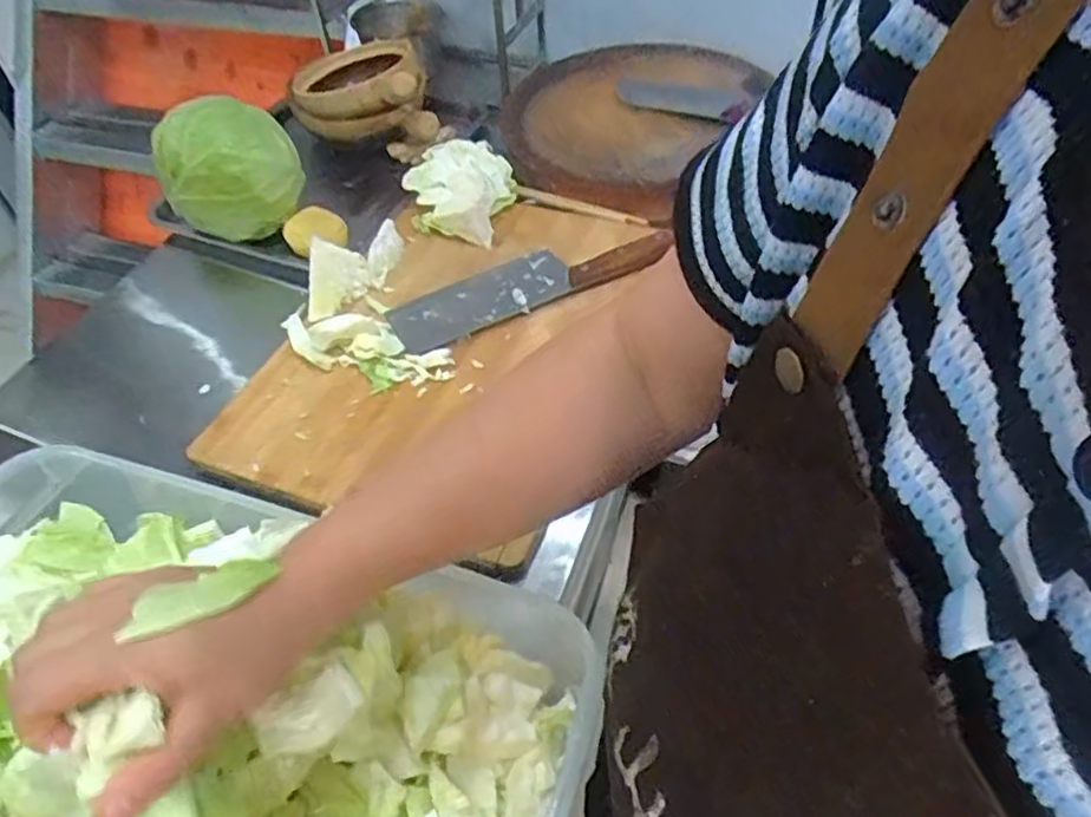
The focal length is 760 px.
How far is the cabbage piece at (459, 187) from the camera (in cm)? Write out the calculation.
Edge pixels: (402, 186), (517, 186)
Physical span ~ 13.2 cm
Apparent span = 517 - 402 = 115 px
Distance = focal length * physical span / apparent span = 760 * 13.2 / 115 = 87.2 cm
